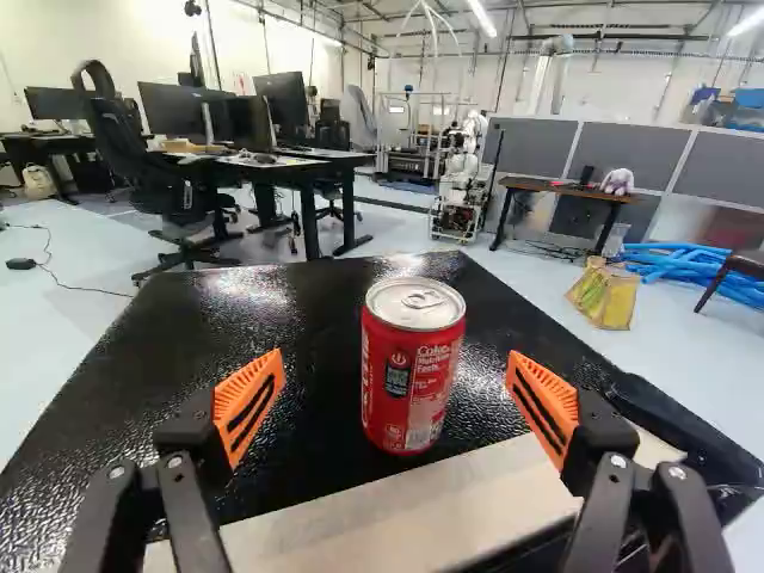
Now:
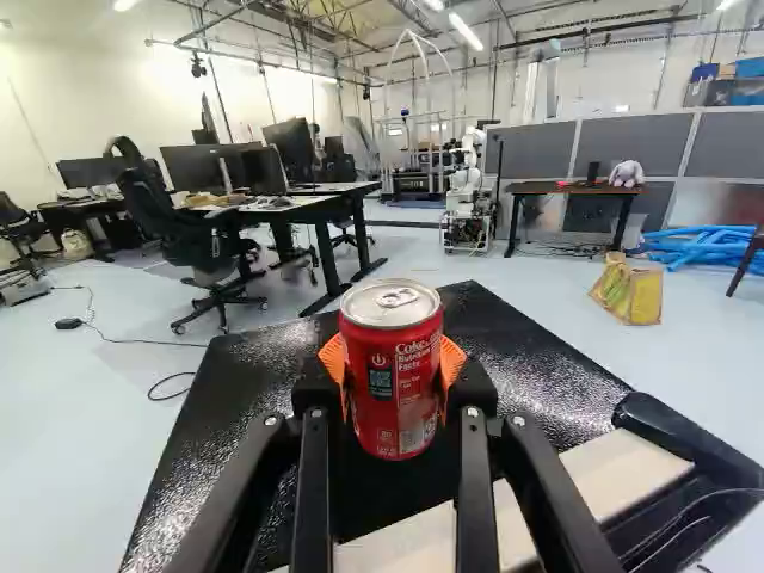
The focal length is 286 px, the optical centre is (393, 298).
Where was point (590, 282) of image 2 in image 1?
[568, 283]
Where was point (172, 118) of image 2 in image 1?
[157, 60]
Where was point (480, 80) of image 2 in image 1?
[489, 68]
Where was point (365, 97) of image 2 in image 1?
[370, 67]
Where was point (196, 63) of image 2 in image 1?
[190, 1]
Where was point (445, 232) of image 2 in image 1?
[434, 218]
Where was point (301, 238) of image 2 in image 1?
[285, 204]
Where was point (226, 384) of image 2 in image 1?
[157, 323]
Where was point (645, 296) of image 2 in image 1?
[618, 303]
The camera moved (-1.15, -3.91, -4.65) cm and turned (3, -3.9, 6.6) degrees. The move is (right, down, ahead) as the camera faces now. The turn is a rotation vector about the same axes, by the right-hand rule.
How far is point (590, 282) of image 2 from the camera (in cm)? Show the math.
Match in image 1: (568, 283)
Lens distortion: small
With the camera's turn undone = (568, 283) rotated by (-3, 3.9, -6.6) degrees = (593, 276)
Disparity in y = 276 − 282 = -6 px, too small to triangulate
Depth ≈ 226.8 cm
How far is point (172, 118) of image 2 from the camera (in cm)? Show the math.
Match in image 1: (157, 60)
Lens distortion: too large to triangulate
Depth ≈ 473.8 cm
